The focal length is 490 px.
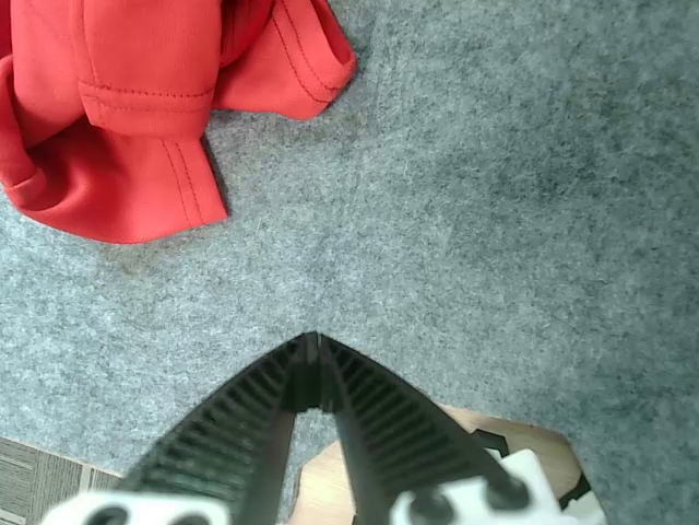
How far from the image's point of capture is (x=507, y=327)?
21.6cm

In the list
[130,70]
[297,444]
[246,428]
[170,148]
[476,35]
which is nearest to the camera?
[246,428]

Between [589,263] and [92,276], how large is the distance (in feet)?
0.761

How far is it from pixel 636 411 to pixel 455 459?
0.554 ft

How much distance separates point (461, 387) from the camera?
22.1 centimetres

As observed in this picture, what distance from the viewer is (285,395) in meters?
0.109

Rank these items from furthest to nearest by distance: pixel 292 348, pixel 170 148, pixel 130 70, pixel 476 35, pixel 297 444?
pixel 297 444
pixel 170 148
pixel 476 35
pixel 130 70
pixel 292 348

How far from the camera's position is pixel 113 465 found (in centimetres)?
26.3

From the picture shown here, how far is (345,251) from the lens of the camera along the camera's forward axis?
8.82 inches

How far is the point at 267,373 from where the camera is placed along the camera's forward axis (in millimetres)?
113

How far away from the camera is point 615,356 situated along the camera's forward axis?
0.213m

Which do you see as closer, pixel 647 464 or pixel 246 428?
pixel 246 428

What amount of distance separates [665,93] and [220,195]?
0.624ft

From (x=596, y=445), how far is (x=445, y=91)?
0.545 feet

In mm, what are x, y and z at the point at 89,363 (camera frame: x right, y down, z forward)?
(-133, 51, 254)

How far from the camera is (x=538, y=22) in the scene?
0.197 metres

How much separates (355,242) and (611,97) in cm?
11.9

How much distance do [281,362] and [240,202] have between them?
125 millimetres

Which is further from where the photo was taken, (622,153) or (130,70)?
(622,153)

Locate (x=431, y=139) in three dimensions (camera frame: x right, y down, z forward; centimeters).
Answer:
(3.6, -5.3, 21.0)

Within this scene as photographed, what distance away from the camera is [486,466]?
8.4 cm

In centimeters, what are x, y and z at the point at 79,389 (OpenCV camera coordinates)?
(-13.9, 6.6, 25.7)

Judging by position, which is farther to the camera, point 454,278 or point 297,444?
point 297,444
